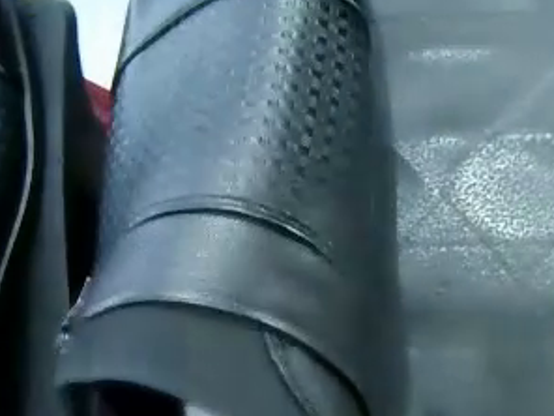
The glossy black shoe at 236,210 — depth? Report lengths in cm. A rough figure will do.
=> 14 cm.
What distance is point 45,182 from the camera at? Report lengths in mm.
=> 245 mm.
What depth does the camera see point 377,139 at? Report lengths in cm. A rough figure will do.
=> 17 cm.
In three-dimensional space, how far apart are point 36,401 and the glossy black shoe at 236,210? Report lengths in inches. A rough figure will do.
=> 6 in.
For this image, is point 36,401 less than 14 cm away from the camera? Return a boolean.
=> False
